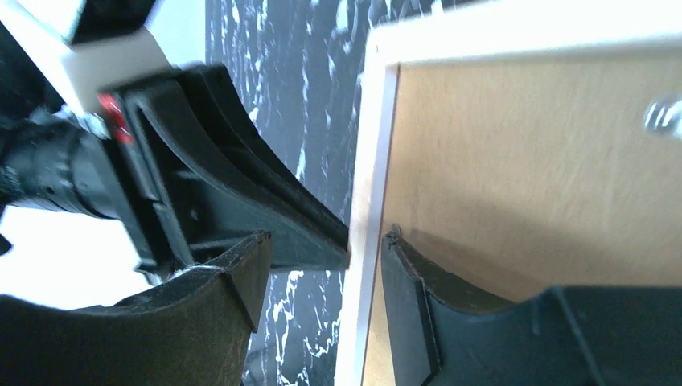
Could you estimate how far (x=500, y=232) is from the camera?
117mm

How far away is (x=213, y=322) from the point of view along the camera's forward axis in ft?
0.262

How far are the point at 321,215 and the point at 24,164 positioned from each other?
156mm

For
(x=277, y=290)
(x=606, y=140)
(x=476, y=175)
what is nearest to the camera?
(x=606, y=140)

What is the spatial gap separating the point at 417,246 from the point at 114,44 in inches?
6.12

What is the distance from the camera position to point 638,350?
0.099 feet

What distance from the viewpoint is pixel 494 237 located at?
0.391ft

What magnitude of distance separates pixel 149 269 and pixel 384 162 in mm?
126

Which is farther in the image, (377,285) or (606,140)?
(377,285)

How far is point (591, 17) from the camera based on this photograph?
0.276 feet

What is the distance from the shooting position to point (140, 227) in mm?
163

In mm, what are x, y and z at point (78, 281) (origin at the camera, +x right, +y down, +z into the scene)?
(-443, 143, 580)

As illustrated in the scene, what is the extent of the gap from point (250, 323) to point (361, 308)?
8.3 centimetres

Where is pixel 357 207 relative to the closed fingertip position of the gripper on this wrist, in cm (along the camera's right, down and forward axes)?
(1.6, -1.2, 2.5)

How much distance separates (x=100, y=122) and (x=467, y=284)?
5.69 inches

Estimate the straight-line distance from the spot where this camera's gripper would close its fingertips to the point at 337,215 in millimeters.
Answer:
81

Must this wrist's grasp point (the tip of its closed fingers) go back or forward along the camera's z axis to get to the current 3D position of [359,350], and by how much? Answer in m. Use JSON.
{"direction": "forward", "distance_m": 0.042}

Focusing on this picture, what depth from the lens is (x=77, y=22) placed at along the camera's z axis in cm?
12.8

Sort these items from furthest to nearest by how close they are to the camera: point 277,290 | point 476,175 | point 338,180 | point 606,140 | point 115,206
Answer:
point 277,290
point 338,180
point 115,206
point 476,175
point 606,140

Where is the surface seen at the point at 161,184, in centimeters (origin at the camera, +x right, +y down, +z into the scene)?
(-7.9, -0.5, 15.2)

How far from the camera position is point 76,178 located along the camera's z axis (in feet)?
0.565

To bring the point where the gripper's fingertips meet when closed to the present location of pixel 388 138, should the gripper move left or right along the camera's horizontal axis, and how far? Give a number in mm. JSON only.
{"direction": "right", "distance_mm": 30}

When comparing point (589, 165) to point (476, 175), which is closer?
point (589, 165)

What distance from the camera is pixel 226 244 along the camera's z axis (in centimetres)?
17.4

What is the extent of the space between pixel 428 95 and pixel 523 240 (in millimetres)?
67

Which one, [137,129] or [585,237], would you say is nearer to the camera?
[585,237]

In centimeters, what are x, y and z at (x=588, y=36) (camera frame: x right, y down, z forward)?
(6.1, -4.0, 8.5)
